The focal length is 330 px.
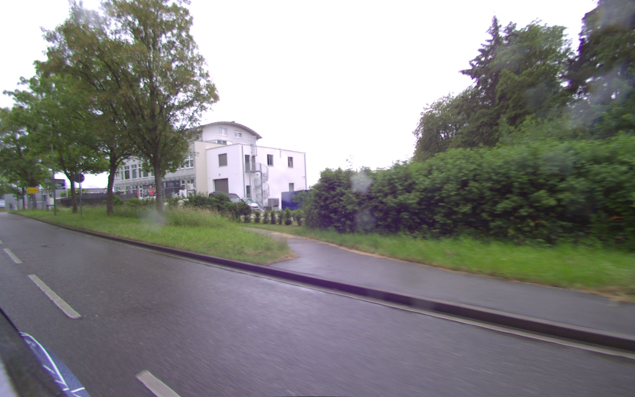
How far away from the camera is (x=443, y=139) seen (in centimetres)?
5638

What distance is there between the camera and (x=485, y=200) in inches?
363

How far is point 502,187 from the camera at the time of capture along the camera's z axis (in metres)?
8.83

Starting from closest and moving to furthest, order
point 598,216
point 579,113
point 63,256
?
point 598,216
point 63,256
point 579,113

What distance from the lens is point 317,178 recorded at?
13.5 meters

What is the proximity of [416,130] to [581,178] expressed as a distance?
54.9 m

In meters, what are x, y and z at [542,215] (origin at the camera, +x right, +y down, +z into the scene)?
(5.84, 0.46, 8.39)

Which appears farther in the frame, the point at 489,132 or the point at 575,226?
the point at 489,132

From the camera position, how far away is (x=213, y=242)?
9.72 m

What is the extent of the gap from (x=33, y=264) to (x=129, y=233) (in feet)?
14.7

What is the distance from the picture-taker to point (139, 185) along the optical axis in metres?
57.6

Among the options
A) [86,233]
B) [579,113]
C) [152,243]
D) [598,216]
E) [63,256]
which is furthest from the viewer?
[579,113]

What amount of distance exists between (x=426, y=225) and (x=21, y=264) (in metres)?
10.5

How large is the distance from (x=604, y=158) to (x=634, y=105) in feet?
39.0

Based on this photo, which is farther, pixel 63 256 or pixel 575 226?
pixel 63 256

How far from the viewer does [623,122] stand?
15.4 metres

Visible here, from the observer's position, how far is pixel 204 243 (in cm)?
946

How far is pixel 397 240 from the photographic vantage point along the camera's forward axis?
904 centimetres

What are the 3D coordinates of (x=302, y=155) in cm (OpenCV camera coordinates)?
(-182, -715, 5822)

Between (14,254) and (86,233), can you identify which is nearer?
(14,254)

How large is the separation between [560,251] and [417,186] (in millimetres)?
4033

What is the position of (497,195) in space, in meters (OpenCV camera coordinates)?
(5.01, -0.05, 8.91)

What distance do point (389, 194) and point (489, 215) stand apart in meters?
2.87
